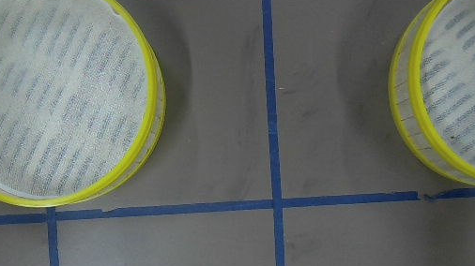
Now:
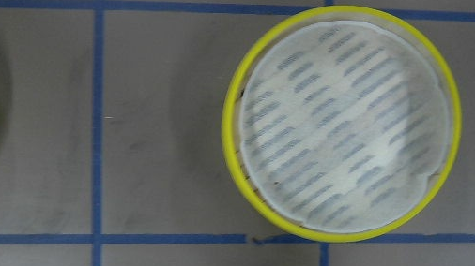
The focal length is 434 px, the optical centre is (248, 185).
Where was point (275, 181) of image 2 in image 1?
[451, 135]
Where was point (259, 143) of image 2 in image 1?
[433, 100]
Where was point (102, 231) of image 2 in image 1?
[282, 196]
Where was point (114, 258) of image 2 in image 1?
[295, 221]
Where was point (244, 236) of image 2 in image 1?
[416, 193]
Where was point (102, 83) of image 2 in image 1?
[275, 57]
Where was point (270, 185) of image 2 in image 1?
[447, 140]
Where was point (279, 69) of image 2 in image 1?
[446, 29]
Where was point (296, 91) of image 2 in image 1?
[464, 48]
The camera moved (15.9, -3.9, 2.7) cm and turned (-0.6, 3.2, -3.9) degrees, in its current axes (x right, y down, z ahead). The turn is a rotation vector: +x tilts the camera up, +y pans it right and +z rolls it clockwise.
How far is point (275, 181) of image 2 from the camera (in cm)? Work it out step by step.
In image 1: (451, 135)
Lens distortion: small
Without the rotation = (451, 135) rotated by (0.6, -3.2, 3.9) degrees = (425, 144)
Shift in x = 425 - 275 = 150 px
Pixels from centre = 425 - 248 = 177 px
Depth = (focal length · move right - pixels from centre · move ahead) / shift = (434 · 15.9 - 177 · 2.7) / 150 = (6900.6 - 477.9) / 150 = 6422.7 / 150 = 42.8 cm
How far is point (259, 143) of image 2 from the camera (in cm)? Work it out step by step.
In image 1: (433, 100)
Lens distortion: small
Without the rotation = (433, 100) rotated by (0.6, -3.2, 3.9) degrees = (411, 109)
Shift in x = 411 - 259 = 152 px
Pixels from centre = 411 - 248 = 163 px
Depth = (focal length · move right - pixels from centre · move ahead) / shift = (434 · 15.9 - 163 · 2.7) / 152 = (6900.6 - 440.1) / 152 = 6460.5 / 152 = 42.5 cm
